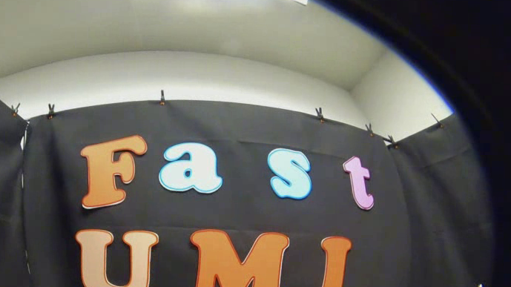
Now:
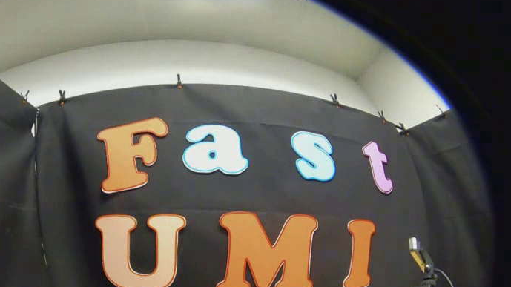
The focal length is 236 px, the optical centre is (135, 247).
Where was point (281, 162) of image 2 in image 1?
[256, 180]
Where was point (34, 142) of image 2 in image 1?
[22, 155]
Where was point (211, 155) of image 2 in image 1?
[187, 173]
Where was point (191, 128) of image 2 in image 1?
[169, 146]
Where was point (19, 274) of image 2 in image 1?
[3, 281]
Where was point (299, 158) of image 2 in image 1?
[274, 176]
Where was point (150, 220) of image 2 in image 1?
[126, 236]
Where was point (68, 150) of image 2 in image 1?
[54, 164]
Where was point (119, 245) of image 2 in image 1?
[97, 258]
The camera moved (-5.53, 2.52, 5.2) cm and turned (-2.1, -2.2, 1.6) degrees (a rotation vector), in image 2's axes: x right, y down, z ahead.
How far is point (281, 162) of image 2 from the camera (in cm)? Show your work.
In image 1: (256, 180)
Lens distortion: too large to triangulate
Depth by eye ≈ 66.9 cm
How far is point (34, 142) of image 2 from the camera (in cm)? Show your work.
In image 1: (22, 155)
Lens distortion: too large to triangulate
Depth by eye ≈ 92.7 cm
